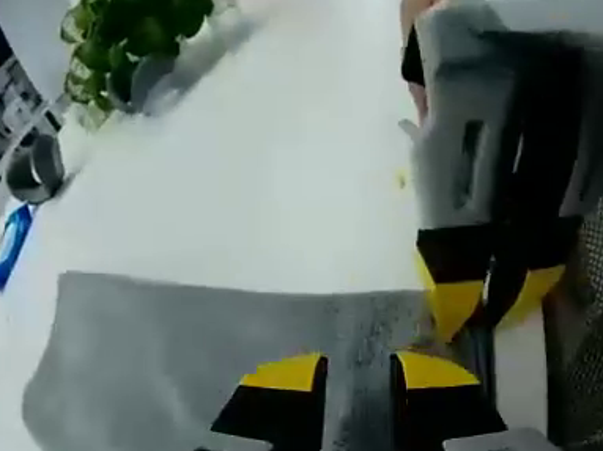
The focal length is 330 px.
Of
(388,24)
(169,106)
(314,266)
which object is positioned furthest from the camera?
(169,106)

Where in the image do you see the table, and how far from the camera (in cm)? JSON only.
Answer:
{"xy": [273, 167], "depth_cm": 27.4}

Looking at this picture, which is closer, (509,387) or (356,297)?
(509,387)

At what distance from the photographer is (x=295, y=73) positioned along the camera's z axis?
380mm

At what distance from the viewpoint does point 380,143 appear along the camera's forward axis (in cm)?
24.4

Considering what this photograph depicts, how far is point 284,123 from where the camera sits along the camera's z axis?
31.1 cm

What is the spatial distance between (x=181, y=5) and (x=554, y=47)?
2.027ft

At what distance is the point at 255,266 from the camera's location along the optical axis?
8.49 inches

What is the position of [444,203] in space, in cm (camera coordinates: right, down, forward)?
(4.3, -0.6, 9.4)

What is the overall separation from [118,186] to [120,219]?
7.8 centimetres

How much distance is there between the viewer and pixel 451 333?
0.13 m

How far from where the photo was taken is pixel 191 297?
0.716 ft

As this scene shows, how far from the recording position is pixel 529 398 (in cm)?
10.9

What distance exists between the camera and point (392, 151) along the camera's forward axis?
23.4 cm

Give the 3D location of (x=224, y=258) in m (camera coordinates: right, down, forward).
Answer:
(-0.055, 0.023, 0.231)

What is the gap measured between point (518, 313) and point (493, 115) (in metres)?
0.09

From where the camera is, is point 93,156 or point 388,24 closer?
point 388,24

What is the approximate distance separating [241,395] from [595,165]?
0.441ft
